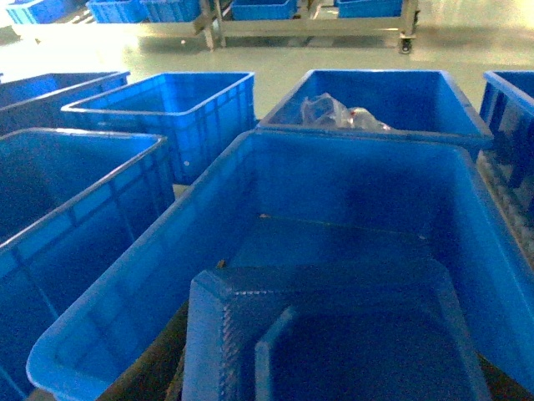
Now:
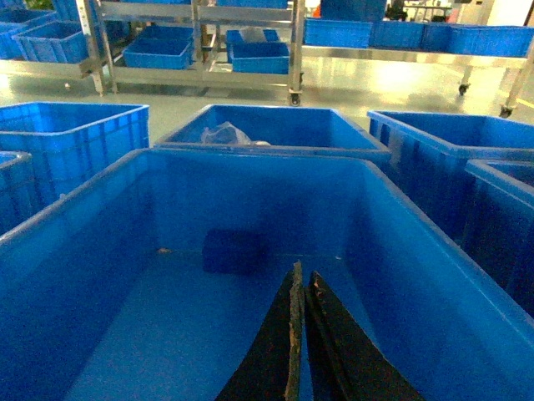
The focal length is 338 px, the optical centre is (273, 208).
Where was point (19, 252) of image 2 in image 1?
[170, 229]
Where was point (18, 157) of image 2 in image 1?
[159, 140]
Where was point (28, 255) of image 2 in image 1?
[175, 230]
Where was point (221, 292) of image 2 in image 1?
[310, 259]
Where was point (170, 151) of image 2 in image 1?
[272, 133]
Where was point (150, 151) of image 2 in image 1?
[255, 133]
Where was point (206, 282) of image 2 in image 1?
[298, 249]
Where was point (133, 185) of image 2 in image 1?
[242, 164]
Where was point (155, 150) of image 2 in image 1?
[259, 133]
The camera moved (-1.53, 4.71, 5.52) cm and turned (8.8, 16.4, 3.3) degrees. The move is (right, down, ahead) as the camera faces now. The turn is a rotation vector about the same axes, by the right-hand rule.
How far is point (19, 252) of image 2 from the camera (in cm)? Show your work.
In image 1: (170, 229)
Lens distortion: small
Corrected for the turn = (170, 229) rotated by (-8.8, -16.4, -3.3) degrees = (49, 300)
Parallax in y = 300 - 252 = 48 px
Pixels from centre = 300 - 208 = 92 px
Depth = (focal length * move down - pixels from centre * move ahead) / parallax = (338 * 4.71 - 92 * 5.52) / 48 = (1591.98 - 507.84) / 48 = 1084.14 / 48 = 22.6 cm
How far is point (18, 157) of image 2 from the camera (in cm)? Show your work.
In image 1: (159, 140)
Lens distortion: small
Corrected for the turn = (159, 140) rotated by (-8.8, -16.4, -3.3) degrees = (37, 197)
Parallax in y = 197 - 157 = 40 px
Pixels from centre = 197 - 208 = -11 px
Depth = (focal length * move down - pixels from centre * move ahead) / parallax = (338 * 4.71 - (-11) * 5.52) / 40 = (1591.98 - (-60.72)) / 40 = 1652.7 / 40 = 41.3 cm
